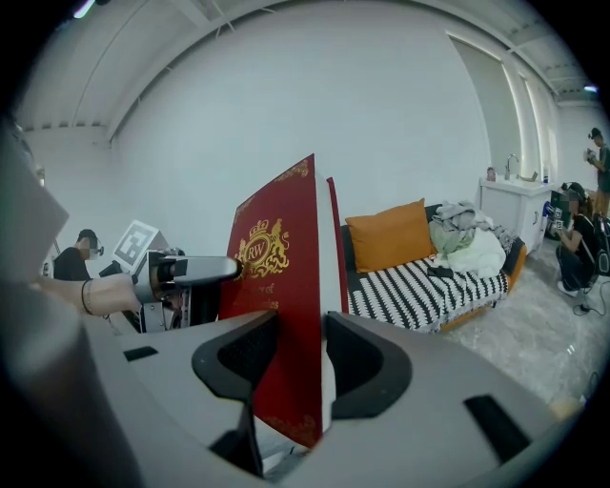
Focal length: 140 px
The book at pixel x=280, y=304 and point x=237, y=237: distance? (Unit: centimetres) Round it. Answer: roughly 10 cm
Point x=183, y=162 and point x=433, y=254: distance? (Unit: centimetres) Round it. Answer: roughly 206 cm
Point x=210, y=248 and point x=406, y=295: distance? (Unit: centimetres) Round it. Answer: roughly 155 cm
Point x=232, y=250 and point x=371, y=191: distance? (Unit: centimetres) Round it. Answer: roughly 99 cm
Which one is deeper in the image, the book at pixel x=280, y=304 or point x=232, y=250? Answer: That would be point x=232, y=250.
